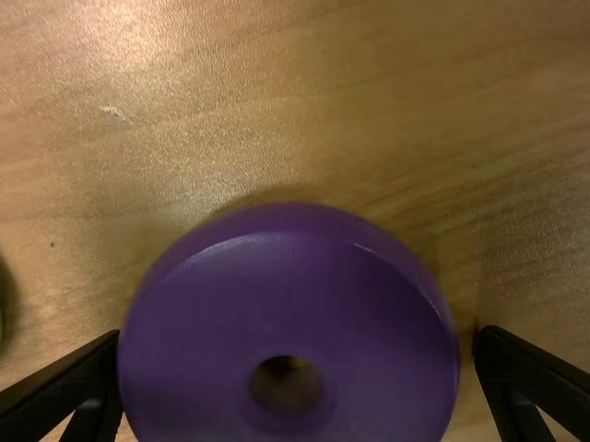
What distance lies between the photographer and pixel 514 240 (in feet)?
0.291

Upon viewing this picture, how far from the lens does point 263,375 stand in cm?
8.7

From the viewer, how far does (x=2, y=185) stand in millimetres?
86

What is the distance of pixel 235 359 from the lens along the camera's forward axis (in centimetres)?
7.4

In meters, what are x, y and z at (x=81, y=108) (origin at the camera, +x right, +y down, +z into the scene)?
(-0.049, -0.025, 0.081)

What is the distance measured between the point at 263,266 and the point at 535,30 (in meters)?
0.077

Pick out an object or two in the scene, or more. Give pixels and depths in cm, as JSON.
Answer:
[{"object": "counter", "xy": [370, 111], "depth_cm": 8.1}]

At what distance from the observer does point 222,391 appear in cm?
7.6

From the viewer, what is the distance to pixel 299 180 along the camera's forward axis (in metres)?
0.085

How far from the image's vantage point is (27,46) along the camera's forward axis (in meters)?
0.078

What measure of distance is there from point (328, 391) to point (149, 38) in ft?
0.282

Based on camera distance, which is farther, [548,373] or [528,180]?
[528,180]

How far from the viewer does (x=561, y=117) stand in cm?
8.2

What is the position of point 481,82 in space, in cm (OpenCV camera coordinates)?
(4.1, -3.1, 8.0)

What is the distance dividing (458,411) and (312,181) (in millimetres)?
77

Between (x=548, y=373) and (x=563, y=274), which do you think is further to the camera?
(x=563, y=274)

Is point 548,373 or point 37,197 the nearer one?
point 548,373
